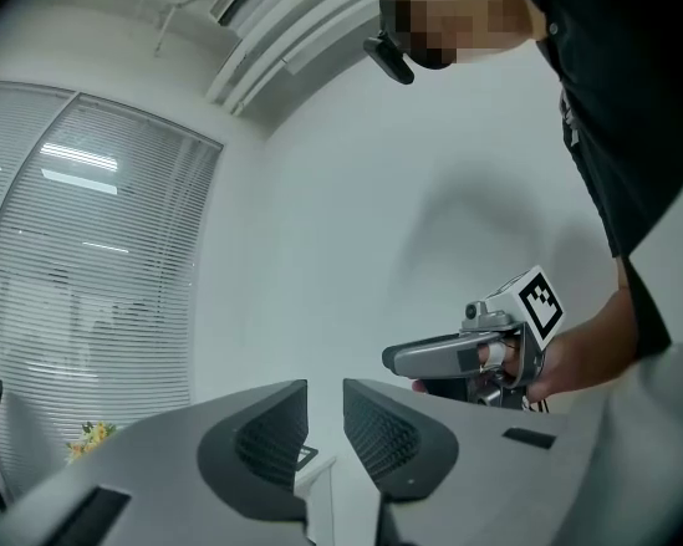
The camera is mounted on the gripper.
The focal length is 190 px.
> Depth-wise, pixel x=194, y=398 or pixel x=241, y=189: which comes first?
pixel x=194, y=398
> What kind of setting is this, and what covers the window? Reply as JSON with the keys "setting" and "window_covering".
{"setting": "indoor room", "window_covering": "horizontal blinds"}
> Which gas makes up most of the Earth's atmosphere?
Nitrogen
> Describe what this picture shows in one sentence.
Between the dark-tipped jaws of a gripper, a person in dark clothing is seen holding a grey handheld device with a black-and-white marker cube, in a pale room with a blind-covered window.
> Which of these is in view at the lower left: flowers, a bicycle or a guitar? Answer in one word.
Flowers
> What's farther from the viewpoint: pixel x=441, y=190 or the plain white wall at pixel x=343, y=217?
plain white wall at pixel x=343, y=217
